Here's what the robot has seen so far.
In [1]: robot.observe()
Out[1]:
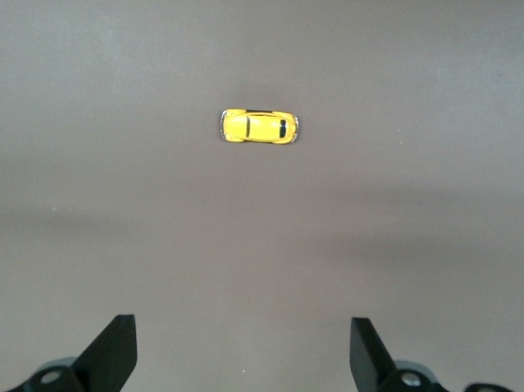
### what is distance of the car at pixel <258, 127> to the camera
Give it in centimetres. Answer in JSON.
{"value_cm": 50.7}

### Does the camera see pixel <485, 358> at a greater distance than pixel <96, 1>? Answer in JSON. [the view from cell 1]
{"value": true}

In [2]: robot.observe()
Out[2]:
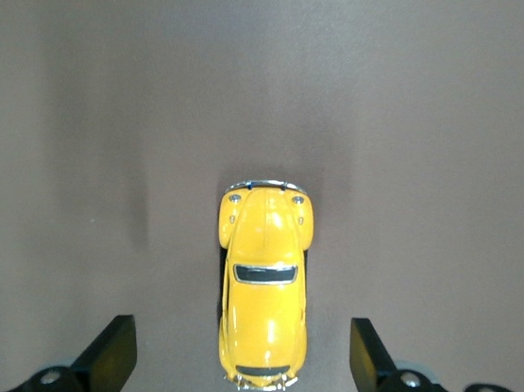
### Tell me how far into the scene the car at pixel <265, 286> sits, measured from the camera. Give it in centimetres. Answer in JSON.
{"value_cm": 15.9}

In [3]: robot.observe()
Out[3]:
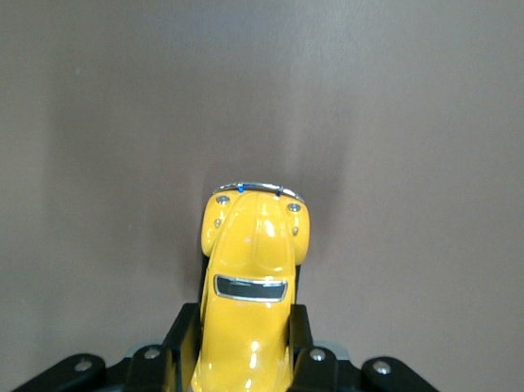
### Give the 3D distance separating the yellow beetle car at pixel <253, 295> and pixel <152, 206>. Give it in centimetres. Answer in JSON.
{"value_cm": 6.5}

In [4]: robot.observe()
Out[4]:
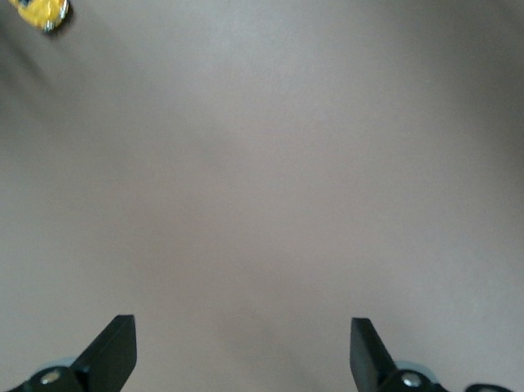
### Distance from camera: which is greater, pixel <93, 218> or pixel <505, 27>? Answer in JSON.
{"value": "pixel <93, 218>"}

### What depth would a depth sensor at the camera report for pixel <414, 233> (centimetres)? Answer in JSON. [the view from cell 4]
{"value_cm": 34.5}

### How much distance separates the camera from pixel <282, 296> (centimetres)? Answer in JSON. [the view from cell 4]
{"value_cm": 36.8}

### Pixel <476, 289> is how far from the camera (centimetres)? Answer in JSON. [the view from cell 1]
{"value_cm": 59.0}

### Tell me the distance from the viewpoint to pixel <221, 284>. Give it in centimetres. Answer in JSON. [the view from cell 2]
{"value_cm": 19.8}

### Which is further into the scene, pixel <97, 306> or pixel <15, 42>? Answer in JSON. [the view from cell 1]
{"value": "pixel <97, 306>"}

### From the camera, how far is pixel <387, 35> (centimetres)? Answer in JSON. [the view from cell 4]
{"value_cm": 33.4}

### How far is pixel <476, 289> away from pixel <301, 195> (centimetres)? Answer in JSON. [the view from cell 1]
{"value_cm": 33.1}

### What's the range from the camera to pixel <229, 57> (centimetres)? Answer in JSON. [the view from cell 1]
{"value_cm": 52.2}

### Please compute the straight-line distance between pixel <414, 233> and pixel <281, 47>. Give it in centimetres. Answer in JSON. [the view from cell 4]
{"value_cm": 22.0}

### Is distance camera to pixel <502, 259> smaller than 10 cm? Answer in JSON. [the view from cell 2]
{"value": false}

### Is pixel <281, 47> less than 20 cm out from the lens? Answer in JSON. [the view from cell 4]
{"value": false}

